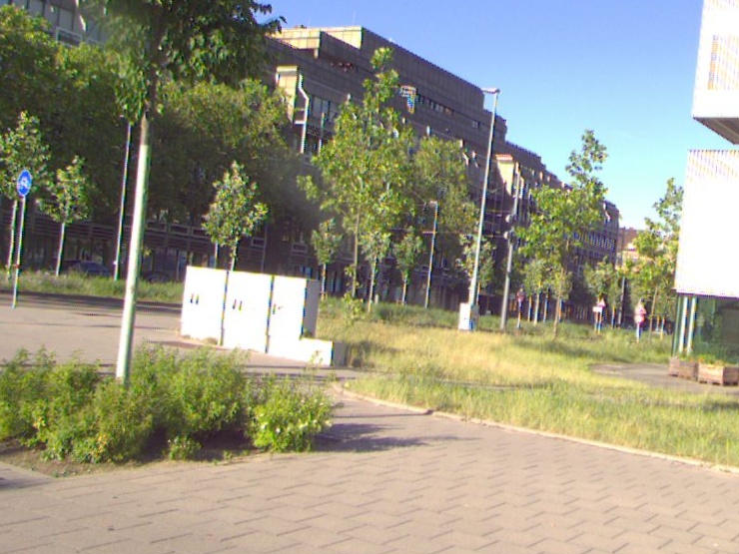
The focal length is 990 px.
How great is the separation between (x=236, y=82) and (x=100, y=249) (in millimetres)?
76717

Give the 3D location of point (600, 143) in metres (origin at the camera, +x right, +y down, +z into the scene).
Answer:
(8.79, -4.90, 36.74)

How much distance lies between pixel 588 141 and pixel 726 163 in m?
5.61

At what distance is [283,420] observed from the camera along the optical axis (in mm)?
7844

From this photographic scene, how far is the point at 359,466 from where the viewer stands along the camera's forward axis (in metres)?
7.64

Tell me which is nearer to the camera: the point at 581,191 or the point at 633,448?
the point at 633,448

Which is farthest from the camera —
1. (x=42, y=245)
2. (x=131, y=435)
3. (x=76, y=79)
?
(x=42, y=245)

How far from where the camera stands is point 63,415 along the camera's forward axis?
23.8ft

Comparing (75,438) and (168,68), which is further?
(168,68)

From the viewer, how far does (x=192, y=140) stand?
72.4m

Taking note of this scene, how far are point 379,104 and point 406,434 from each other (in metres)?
17.4

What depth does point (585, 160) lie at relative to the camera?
36.0m

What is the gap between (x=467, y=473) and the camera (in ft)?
24.9

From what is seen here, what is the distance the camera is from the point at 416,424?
33.3 ft

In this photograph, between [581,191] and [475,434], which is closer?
[475,434]

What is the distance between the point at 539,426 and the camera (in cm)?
1054

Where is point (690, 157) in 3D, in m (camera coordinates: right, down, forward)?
(11.41, -4.14, 33.86)

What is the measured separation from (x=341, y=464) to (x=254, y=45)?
3426 millimetres

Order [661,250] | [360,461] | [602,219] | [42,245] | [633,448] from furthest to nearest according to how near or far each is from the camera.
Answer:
[42,245], [661,250], [602,219], [633,448], [360,461]

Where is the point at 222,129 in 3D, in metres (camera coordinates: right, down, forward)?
(-10.56, -10.53, 77.17)

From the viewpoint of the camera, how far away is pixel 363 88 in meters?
26.1

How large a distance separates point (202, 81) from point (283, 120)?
72.8m

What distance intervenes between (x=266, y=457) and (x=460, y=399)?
14.7 feet
